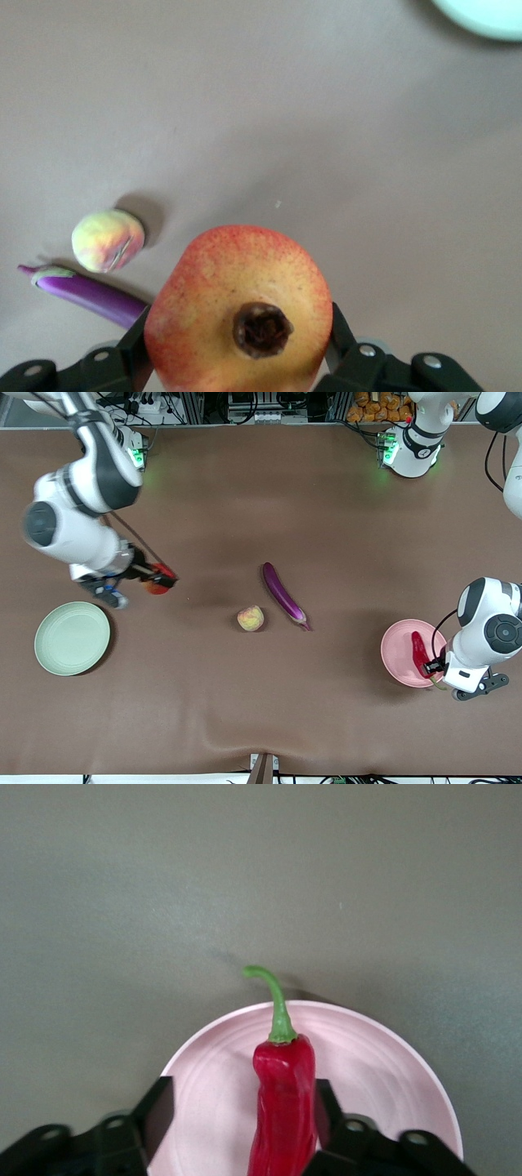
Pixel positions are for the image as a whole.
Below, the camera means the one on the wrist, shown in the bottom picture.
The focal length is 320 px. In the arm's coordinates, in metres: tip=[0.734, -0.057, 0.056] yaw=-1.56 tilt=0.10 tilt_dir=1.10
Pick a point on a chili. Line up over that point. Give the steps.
Chili: at (283, 1103)
Going straight down, the gripper lands at: (255, 1073)
Offset right in the image: about 0.020 m
Offset up in the image: about -0.004 m
Image right, in the arm's axes = (cos(yaw), sin(yaw)) = (cos(-1.56), sin(-1.56)) = (0.011, -1.000)
Image up, in the arm's axes = (-sin(yaw), cos(yaw)) = (1.000, 0.011)
Move = offset right * image right + offset up * image up = 0.020 * (0.011, -1.000) + (-0.004) * (1.000, 0.011) = (-0.004, -0.020) m
Goal = tip + move = (0.734, -0.057) + (-0.004, -0.020) = (0.730, -0.077) m
Distance to move = sqrt((-0.004)^2 + (-0.020)^2) = 0.02040 m
Lined up to begin with (within 0.02 m)? 0.02040 >= 0.02, so no
